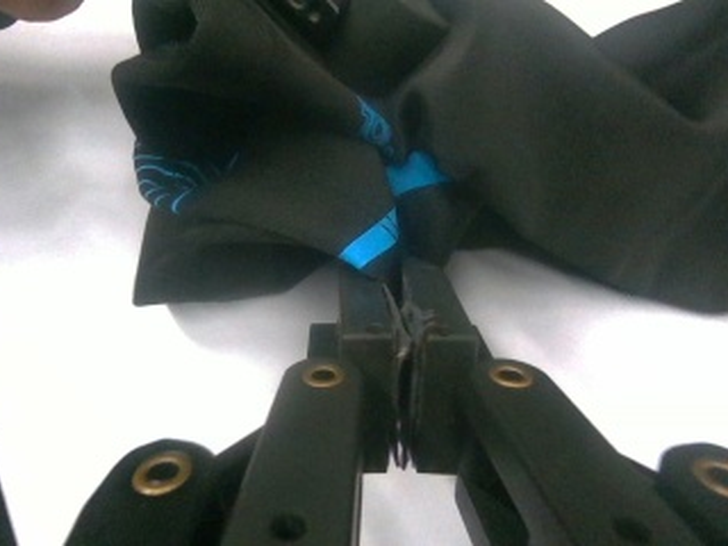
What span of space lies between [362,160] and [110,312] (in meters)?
0.109

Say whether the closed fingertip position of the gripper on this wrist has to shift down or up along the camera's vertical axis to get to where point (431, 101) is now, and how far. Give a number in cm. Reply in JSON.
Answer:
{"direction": "up", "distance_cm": 5.0}

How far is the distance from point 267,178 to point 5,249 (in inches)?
5.19

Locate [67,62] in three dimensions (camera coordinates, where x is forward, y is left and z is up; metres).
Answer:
(0.243, 0.152, 0.108)

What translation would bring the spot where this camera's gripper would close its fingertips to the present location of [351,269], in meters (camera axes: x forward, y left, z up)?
(0.000, 0.006, 0.007)

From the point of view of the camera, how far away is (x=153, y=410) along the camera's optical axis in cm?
15.0

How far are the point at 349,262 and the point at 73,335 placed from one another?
4.54 inches

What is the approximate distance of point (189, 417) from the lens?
0.148 m

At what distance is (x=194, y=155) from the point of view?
0.137 m

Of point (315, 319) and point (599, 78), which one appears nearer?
point (599, 78)

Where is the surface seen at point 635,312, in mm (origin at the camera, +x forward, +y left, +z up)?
(157, -84, -12)

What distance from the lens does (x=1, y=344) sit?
163mm

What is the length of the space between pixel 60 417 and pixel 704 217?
0.204 meters

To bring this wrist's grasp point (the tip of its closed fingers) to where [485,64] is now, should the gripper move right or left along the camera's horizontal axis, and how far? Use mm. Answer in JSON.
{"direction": "right", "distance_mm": 27}

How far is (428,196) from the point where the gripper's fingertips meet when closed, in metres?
0.042

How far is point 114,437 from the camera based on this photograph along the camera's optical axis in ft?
0.479

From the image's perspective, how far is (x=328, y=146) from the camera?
12.1 centimetres

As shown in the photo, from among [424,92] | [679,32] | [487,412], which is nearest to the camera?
[487,412]

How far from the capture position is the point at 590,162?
143mm

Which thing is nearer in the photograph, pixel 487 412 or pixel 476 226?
pixel 487 412

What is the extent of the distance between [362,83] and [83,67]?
18.8 centimetres

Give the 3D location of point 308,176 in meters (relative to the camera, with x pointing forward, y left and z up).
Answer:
(0.118, 0.014, 0.023)

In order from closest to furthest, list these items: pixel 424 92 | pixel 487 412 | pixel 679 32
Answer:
1. pixel 487 412
2. pixel 424 92
3. pixel 679 32

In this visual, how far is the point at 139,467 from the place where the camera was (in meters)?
0.059

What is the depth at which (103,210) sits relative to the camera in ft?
0.629

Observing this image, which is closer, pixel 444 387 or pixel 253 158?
pixel 444 387

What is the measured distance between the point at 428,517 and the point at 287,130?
10.8cm
